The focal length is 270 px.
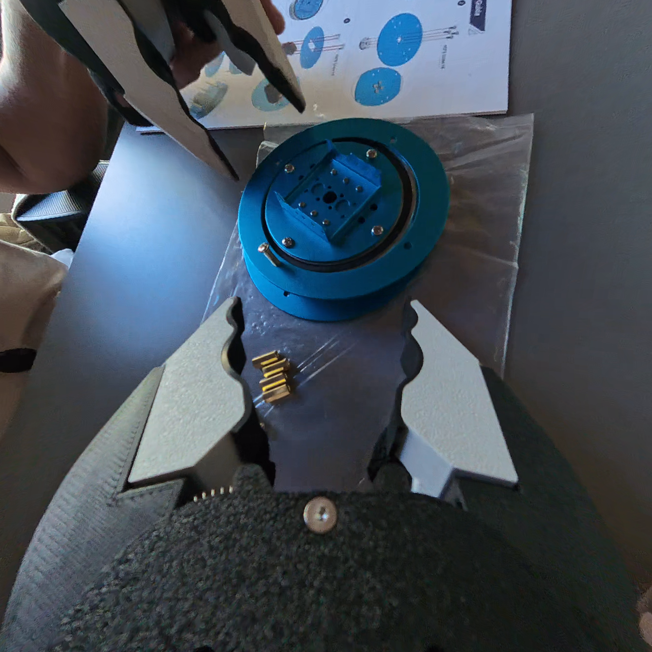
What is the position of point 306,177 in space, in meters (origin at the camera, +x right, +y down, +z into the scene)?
(-0.012, -0.089, 0.163)

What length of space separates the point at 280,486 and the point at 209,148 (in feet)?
0.635

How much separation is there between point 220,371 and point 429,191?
138 mm

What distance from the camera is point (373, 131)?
0.162 metres

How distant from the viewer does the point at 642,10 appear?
0.170m

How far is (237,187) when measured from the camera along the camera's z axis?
201 millimetres

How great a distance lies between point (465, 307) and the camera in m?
0.148

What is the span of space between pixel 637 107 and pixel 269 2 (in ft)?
0.727

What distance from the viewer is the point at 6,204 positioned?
1074 millimetres

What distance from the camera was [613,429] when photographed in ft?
0.402

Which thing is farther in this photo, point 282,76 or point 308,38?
point 308,38

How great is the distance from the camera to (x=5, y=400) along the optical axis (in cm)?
26.3

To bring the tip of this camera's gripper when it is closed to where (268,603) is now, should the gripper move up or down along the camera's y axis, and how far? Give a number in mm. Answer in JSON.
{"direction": "down", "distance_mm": 56}

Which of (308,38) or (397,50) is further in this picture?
(308,38)

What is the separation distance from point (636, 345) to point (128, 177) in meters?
0.350

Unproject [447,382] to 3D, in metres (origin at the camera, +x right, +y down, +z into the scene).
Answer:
(0.037, 0.017, 0.082)

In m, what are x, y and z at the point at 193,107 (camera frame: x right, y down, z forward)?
(-0.111, -0.184, 0.230)

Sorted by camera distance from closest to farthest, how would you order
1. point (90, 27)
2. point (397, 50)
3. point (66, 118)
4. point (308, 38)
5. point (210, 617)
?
point (210, 617)
point (90, 27)
point (397, 50)
point (308, 38)
point (66, 118)

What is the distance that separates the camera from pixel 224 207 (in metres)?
0.199

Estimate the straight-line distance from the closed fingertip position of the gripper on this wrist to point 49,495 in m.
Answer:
0.208

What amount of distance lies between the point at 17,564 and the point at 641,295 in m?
0.370

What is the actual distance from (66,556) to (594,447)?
0.596ft

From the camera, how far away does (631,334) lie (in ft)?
0.426

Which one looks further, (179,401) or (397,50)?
(397,50)

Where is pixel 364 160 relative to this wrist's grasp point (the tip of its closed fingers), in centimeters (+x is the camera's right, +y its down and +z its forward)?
(2.3, -8.2, 0.8)

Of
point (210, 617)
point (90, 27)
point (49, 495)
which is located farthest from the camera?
point (49, 495)

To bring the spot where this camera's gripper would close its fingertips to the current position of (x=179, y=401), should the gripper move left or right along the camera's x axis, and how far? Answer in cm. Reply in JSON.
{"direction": "left", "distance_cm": 4.0}
